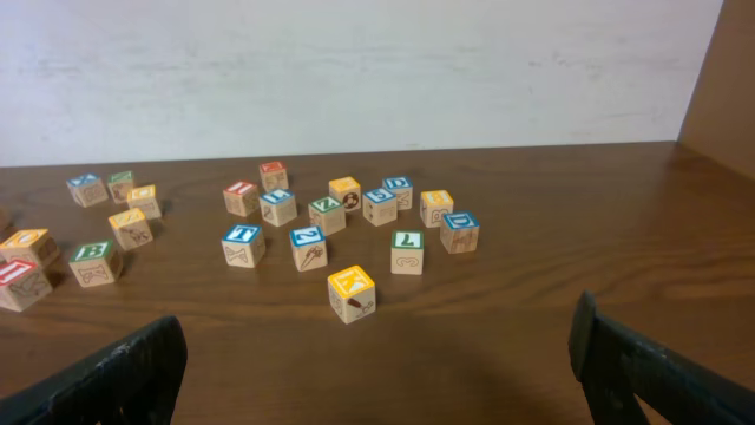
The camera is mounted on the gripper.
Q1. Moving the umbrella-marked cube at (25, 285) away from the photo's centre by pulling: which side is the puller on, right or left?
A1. left

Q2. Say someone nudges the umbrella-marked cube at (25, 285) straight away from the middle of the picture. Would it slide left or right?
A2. left

